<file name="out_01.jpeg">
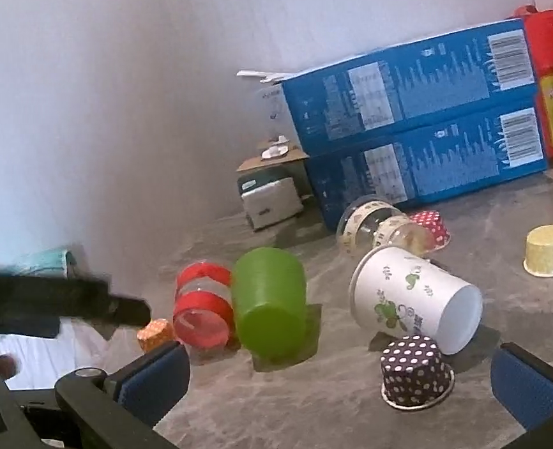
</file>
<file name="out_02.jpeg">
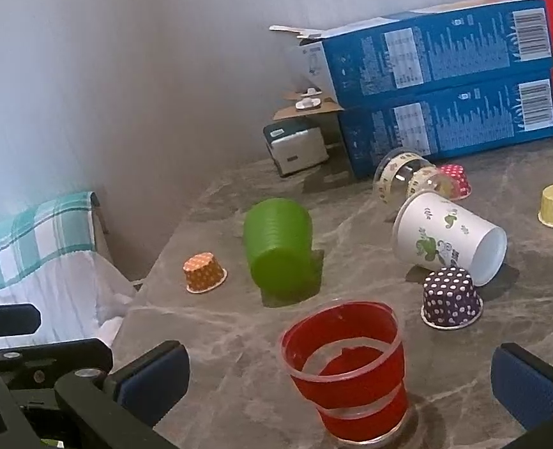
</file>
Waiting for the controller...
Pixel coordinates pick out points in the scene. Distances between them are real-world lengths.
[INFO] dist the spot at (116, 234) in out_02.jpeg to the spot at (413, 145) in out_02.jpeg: 70.3 cm.
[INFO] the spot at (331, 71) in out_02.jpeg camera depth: 60.3 cm.
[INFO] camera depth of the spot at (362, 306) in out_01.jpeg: 34.4 cm.
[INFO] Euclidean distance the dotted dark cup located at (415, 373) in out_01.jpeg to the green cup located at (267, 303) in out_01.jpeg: 14.5 cm.
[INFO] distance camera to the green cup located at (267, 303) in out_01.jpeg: 38.4 cm.
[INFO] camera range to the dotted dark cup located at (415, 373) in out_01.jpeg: 27.5 cm.
